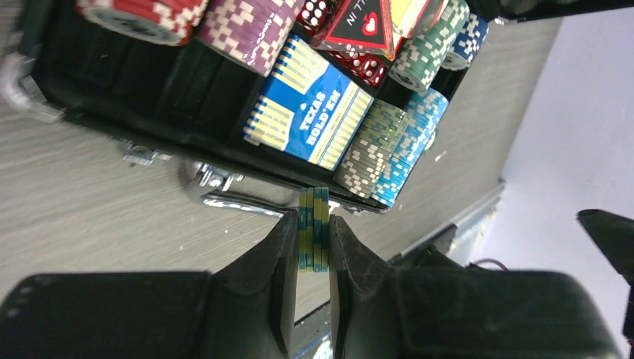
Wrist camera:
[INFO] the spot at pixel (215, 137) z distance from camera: 177 mm
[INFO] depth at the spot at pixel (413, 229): 491 mm
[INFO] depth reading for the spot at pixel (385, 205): 306 mm
